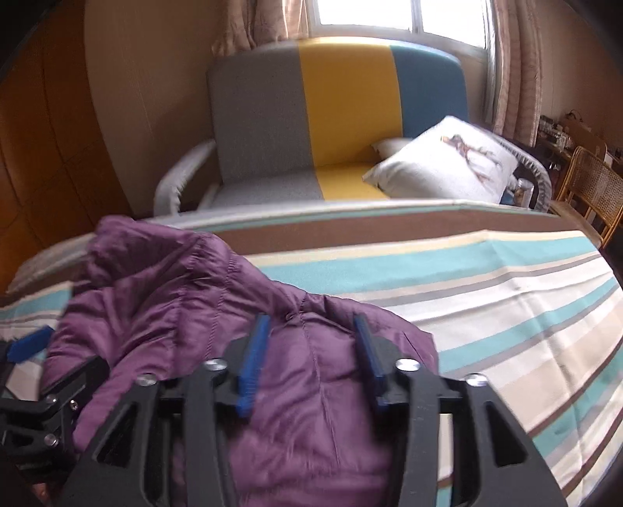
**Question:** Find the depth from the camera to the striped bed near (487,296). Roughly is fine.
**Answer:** 19 cm or so.

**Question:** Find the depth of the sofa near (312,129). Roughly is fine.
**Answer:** 82 cm or so.

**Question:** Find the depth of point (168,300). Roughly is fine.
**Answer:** 14 cm or so.

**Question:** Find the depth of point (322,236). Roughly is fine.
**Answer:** 27 cm or so.

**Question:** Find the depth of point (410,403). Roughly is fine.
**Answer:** 6 cm or so.

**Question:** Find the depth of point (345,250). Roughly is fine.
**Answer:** 25 cm or so.

